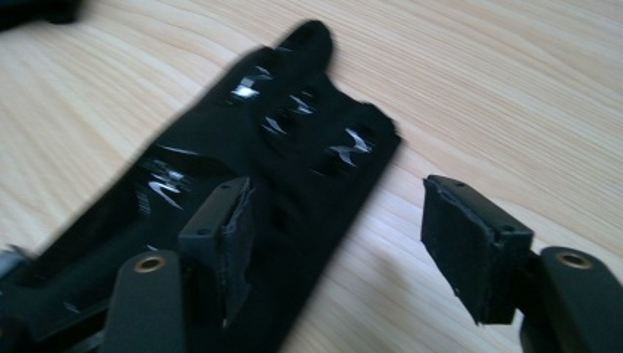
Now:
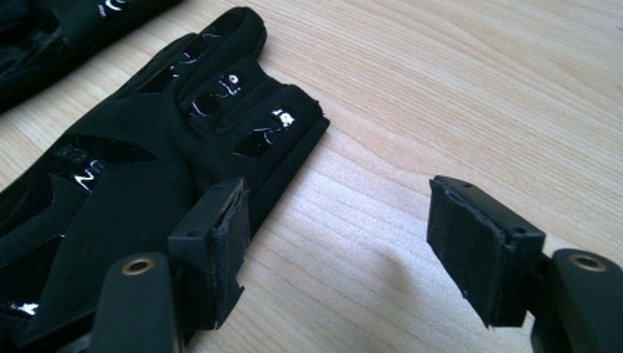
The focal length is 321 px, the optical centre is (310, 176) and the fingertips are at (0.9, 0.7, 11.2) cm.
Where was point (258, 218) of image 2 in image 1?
[334, 237]
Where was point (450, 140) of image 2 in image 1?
[527, 164]
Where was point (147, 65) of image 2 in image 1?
[220, 77]
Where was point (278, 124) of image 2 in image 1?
[353, 142]
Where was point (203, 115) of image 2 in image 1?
[282, 132]
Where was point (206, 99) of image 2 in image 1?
[284, 115]
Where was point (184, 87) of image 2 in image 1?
[260, 102]
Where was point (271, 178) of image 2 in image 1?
[347, 198]
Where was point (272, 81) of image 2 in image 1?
[345, 97]
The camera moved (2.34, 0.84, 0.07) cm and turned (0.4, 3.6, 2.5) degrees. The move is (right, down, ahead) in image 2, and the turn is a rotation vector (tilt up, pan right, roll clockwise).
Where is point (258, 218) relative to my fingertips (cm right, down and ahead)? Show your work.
In image 1: (334, 237)
Lens distortion: small
With the camera's turn undone = (334, 237) rotated by (-0.4, -3.6, -2.5) degrees = (316, 238)
Disparity in x = 316 - 258 = 58 px
Pixels from centre = 316 - 310 = 6 px
Depth = (focal length · move right - pixels from centre · move ahead) / disparity = (321 · 2.34 - 6 · 0.07) / 58 = (751.14 - 0.42) / 58 = 750.72 / 58 = 12.9 cm
Right of the camera = (x - centre x) · depth / focal length = (258 - 310) · 12.9 / 321 = -2.1 cm
Down from the camera = (y - centre y) · depth / focal length = (218 - 176) · 12.9 / 321 = 1.7 cm
From the fingertips = (right, down, depth) - fingertips = (-2.1, 1.7, 12.9) - (0.9, 0.7, 11.2) = (-3.0, 1.0, 1.7) cm
Between the fingers? maybe
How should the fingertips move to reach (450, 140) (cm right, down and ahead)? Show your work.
In image 1: (527, 164)
Lens distortion: small
With the camera's turn undone = (527, 164) rotated by (-0.4, -3.6, -2.5) degrees = (498, 158)
Disparity in x = 498 - 450 = 48 px
Pixels from centre = 498 - 310 = 188 px
Depth = (focal length · move right - pixels from centre · move ahead) / disparity = (321 · 2.34 - 188 · 0.07) / 48 = (751.14 - 13.16) / 48 = 737.98 / 48 = 15.4 cm
Right of the camera = (x - centre x) · depth / focal length = (450 - 310) · 15.4 / 321 = 6.7 cm
Down from the camera = (y - centre y) · depth / focal length = (140 - 176) · 15.4 / 321 = -1.7 cm
From the fingertips = (right, down, depth) - fingertips = (6.7, -1.7, 15.4) - (0.9, 0.7, 11.2) = (5.8, -2.4, 4.2) cm
Between the fingers? no
